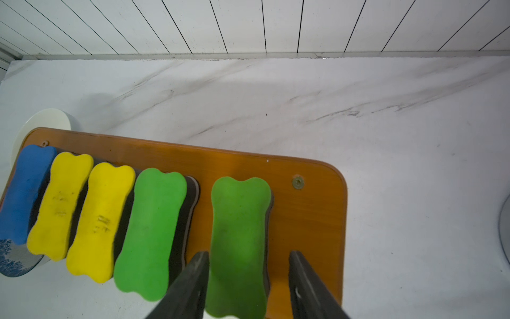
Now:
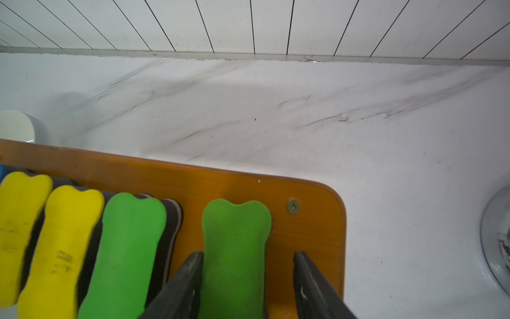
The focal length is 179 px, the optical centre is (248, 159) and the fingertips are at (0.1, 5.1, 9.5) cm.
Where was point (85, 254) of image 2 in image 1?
[120, 218]
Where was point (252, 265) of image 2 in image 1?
[254, 231]
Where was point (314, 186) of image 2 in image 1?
[318, 165]
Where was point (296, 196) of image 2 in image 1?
[301, 174]
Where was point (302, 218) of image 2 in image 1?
[306, 194]
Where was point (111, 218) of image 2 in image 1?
[141, 188]
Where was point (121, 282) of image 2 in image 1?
[147, 240]
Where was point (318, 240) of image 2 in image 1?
[320, 214]
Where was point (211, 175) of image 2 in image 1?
[225, 156]
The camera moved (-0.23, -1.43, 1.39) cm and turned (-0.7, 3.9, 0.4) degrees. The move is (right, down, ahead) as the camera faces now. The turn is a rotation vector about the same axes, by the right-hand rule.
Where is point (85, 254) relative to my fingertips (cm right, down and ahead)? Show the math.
Same point in image 1: (120, 218)
Lens distortion: small
Without the rotation = (120, 218) rotated by (0.7, -3.9, -0.4) degrees = (102, 220)
Parallax in y = 220 - 254 = -34 px
Pixels from centre = 220 - 159 = 61 px
Depth = (focal length * move down - pixels from centre * move ahead) / parallax = (179 * (-1.43) - 61 * 1.39) / (-34) = (-255.97 - 84.79) / (-34) = -340.76 / (-34) = 10.0 cm
Right of the camera ≈ -9.2 cm
Down from the camera ≈ 5.0 cm
From the fingertips = (right, down, depth) - fingertips = (-9.2, 5.0, 10.0) - (0.1, 5.1, 9.5) = (-9.3, -0.1, 0.5) cm
Between the fingers? no
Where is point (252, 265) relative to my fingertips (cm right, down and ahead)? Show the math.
Same point in image 1: (254, 231)
Lens distortion: small
Without the rotation = (254, 231) rotated by (0.7, -3.9, -0.4) degrees = (242, 228)
Parallax in y = 228 - 265 = -37 px
Pixels from centre = 228 - 159 = 69 px
Depth = (focal length * move down - pixels from centre * move ahead) / parallax = (179 * (-1.43) - 69 * 1.39) / (-37) = (-255.97 - 95.91) / (-37) = -351.88 / (-37) = 9.5 cm
Right of the camera ≈ 0.2 cm
Down from the camera ≈ 5.3 cm
From the fingertips = (right, down, depth) - fingertips = (0.2, 5.3, 9.5) - (0.1, 5.1, 9.5) = (0.1, 0.2, 0.0) cm
Between the fingers? yes
